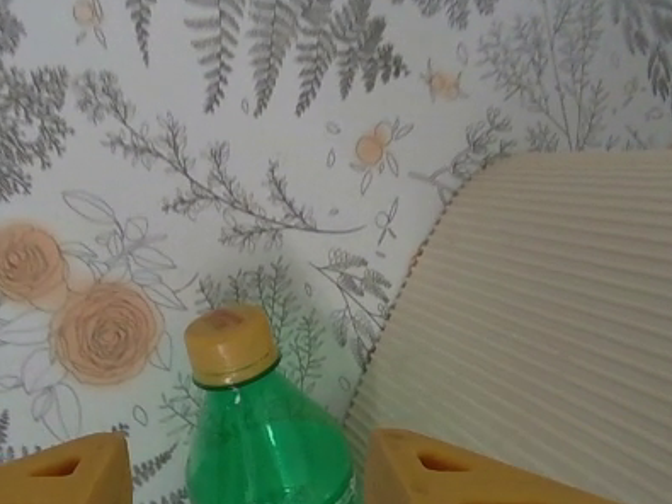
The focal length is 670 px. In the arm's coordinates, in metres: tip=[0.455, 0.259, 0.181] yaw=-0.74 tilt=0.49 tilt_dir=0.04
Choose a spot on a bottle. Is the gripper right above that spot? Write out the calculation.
Bottle: pixel (276, 496)
Spot straight below the gripper: (86, 263)
Gap right in the image: about 0.053 m
Gap up in the image: about -0.072 m
Image right, in the arm's axes = (cos(yaw), sin(yaw)) = (cos(-0.74), sin(-0.74)) = (0.738, -0.674)
Image up, in the arm's axes = (-sin(yaw), cos(yaw)) = (0.674, 0.738)
Move = gap right * image right + gap up * image up = 0.053 * (0.738, -0.674) + (-0.072) * (0.674, 0.738) = (-0.009, -0.089) m
New position = tip + move = (0.455, 0.259) + (-0.009, -0.089) = (0.446, 0.170) m
Distance to move = sqrt((-0.009)^2 + (-0.089)^2) = 0.089 m
Lined up (within 0.02 m)? 0.089 >= 0.02, so no
